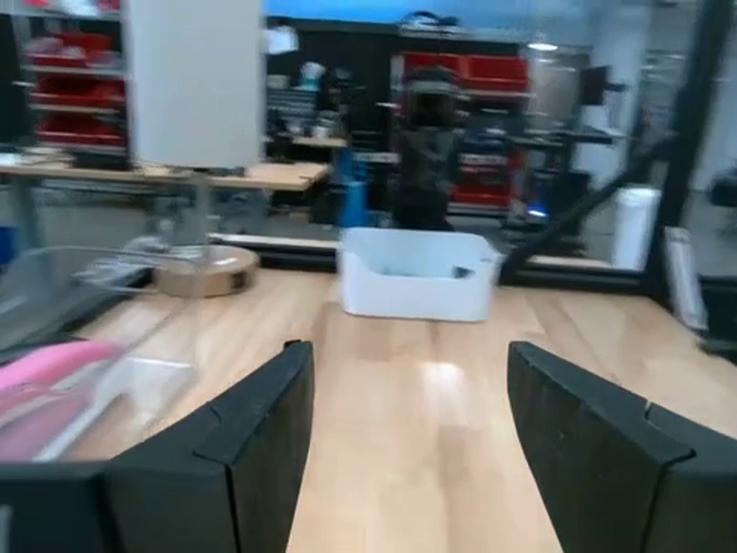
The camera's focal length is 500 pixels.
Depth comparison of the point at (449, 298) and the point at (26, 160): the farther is the point at (26, 160).
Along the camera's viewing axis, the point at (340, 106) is 4.8m out.
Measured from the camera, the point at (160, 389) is 0.4m away.
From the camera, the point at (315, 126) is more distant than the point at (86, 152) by 2.5m.
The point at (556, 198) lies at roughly 4.1m from the camera.
